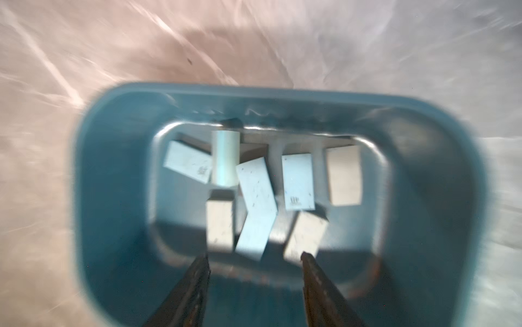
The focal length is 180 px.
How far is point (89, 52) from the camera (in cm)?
18.8
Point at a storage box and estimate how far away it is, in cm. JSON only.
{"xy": [112, 184], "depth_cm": 14.9}
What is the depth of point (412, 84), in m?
0.147
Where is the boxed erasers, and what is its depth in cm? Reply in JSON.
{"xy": [298, 181], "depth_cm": 15.5}
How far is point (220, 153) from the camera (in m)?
0.156
